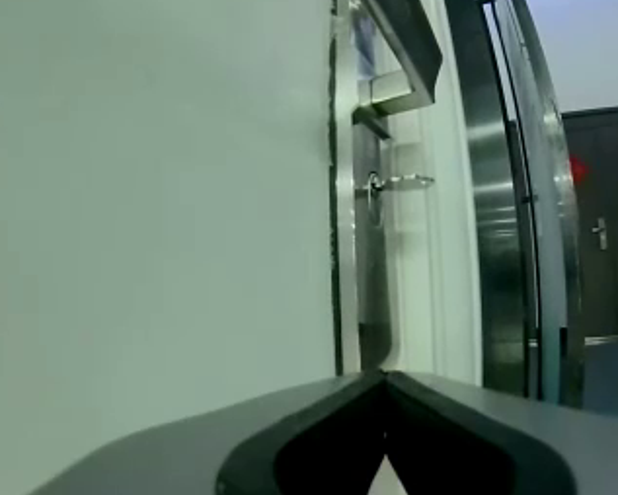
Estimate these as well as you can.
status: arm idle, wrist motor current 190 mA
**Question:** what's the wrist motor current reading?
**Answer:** The wrist motor current is 190 mA.

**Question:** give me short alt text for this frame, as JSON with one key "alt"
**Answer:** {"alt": "Gripper camera view of a door edge with a metal handle and a key in the lock"}

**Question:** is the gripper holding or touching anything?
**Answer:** Nothing visible in its jaws

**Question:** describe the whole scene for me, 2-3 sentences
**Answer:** A wrist or gripper camera is looking along a pale wall or panel at a white door with a metal handle and a key in the lock below it. To the right there's a shiny metal frame, and beyond it a dark door with a silver handle and something red on it. The dark gripper jaws show along the bottom.

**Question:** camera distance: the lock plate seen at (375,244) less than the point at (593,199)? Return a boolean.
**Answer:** true

